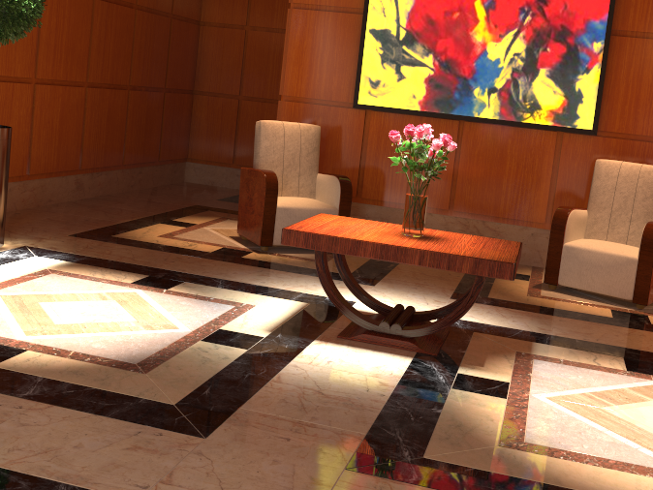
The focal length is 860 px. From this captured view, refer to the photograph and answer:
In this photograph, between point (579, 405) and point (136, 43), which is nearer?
point (579, 405)

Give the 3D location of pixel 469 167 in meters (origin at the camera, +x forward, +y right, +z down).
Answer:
(7.08, 1.19, -0.65)

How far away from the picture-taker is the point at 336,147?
7358 mm

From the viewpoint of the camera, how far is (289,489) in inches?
108

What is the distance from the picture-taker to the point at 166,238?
6.57 meters

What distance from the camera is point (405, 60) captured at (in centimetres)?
703

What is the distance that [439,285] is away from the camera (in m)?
5.97

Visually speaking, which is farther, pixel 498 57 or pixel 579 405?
pixel 498 57

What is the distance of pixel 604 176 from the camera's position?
6.36 m

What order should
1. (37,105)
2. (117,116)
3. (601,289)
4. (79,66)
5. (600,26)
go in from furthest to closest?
(117,116) → (79,66) → (37,105) → (600,26) → (601,289)

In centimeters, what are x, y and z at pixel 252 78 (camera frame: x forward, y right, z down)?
(975, -85, -191)

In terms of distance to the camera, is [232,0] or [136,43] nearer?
[136,43]

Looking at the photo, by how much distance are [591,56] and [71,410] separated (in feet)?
16.5

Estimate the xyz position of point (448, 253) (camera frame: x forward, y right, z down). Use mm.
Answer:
(4139, 585, 38)

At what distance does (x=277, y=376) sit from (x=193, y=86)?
6754 mm

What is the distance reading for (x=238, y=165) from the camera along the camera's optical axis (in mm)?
9967

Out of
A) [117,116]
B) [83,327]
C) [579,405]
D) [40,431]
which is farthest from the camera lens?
[117,116]

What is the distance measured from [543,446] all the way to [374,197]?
4214 millimetres

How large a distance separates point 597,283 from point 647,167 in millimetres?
976

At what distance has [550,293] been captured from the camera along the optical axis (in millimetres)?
6089

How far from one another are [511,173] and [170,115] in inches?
164

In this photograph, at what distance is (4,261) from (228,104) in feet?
16.3

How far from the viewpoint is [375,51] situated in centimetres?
709
